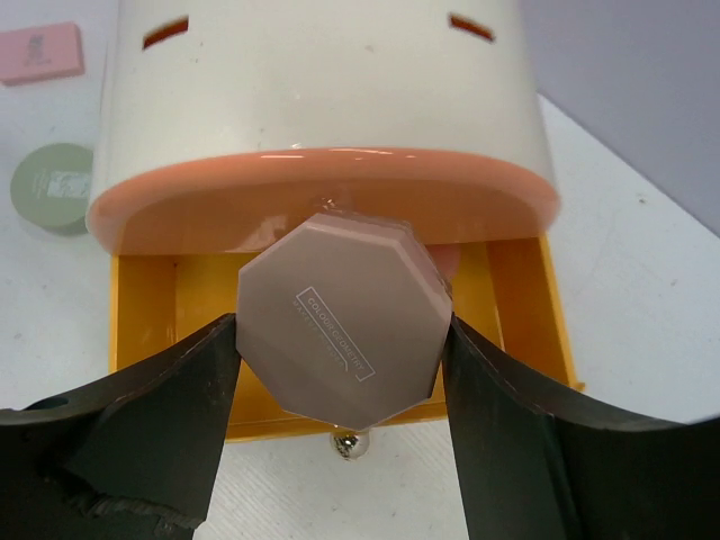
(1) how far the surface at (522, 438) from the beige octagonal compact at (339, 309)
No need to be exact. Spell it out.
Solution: Sixty-eight millimetres.
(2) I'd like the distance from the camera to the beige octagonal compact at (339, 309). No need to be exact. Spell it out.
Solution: One hundred thirty millimetres.
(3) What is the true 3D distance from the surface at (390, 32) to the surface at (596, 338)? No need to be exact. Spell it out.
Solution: Three hundred thirty-seven millimetres.
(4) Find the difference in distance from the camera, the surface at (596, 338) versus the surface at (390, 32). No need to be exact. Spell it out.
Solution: Two hundred thirty-five millimetres.
